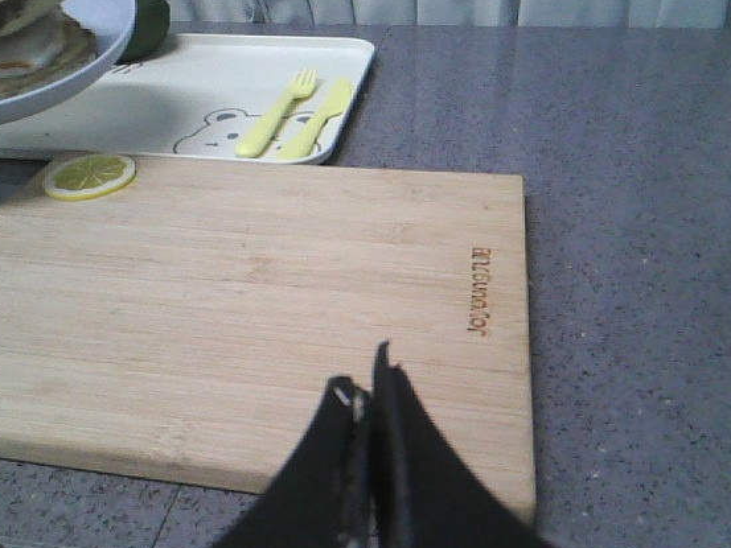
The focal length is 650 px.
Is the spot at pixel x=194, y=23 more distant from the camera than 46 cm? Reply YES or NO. YES
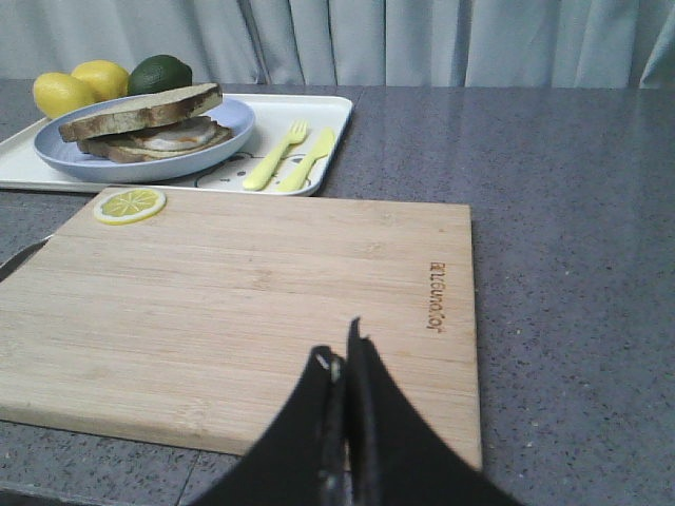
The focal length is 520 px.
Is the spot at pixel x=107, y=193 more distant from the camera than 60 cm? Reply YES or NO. NO
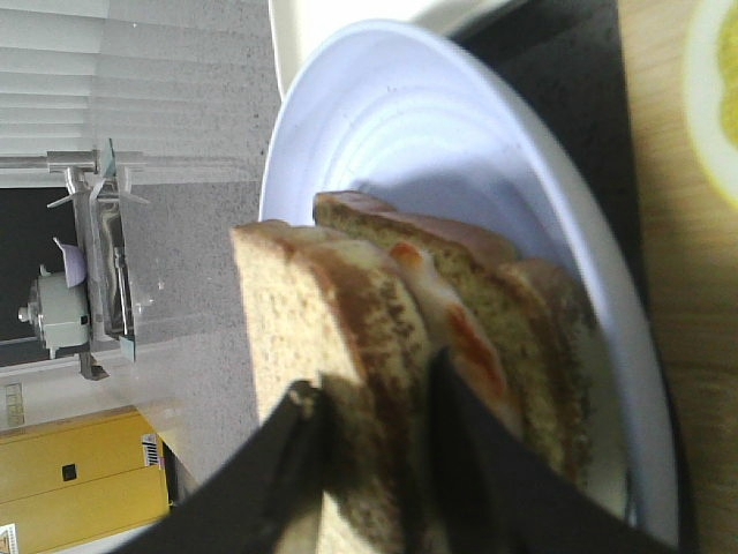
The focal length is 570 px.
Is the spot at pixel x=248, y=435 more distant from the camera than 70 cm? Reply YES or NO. NO
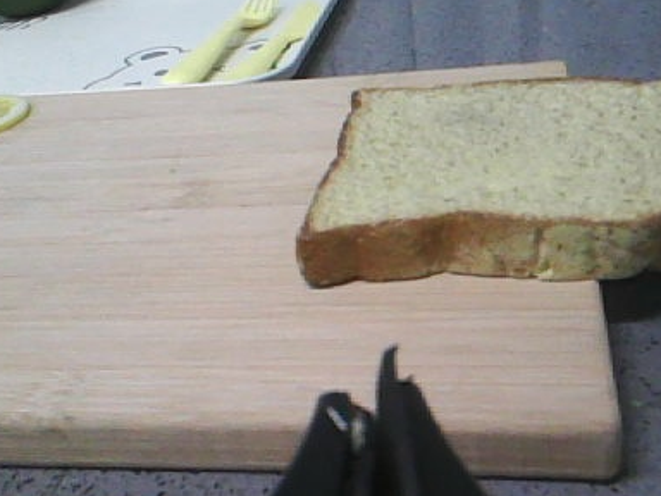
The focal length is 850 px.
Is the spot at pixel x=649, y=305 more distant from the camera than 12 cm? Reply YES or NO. YES
